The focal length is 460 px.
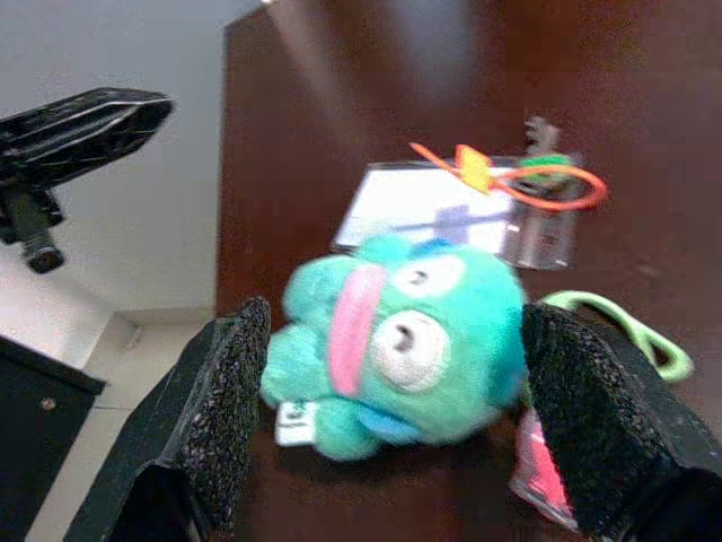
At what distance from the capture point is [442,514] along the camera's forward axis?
0.492 ft

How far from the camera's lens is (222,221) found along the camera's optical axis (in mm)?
288

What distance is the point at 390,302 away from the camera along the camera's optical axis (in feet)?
0.47

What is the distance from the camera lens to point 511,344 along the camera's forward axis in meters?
0.13

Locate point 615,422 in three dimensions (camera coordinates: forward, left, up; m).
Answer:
(0.074, -0.041, -0.025)

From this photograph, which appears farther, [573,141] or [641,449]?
[573,141]

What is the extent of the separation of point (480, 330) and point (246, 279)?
156 millimetres

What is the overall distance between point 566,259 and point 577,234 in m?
0.01

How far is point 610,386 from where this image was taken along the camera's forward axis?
7.6 centimetres

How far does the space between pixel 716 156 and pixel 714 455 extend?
0.17 meters

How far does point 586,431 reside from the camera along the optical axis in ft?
0.27

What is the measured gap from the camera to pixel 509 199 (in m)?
0.21

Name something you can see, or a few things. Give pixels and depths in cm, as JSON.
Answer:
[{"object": "plush toy", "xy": [406, 340], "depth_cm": 13.4}]

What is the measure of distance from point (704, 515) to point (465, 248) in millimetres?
97

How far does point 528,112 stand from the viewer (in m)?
0.24

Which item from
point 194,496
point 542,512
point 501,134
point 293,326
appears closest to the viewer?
point 194,496

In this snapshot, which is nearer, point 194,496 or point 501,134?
point 194,496

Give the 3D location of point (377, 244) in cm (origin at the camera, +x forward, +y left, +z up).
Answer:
(17.9, -0.7, 0.9)
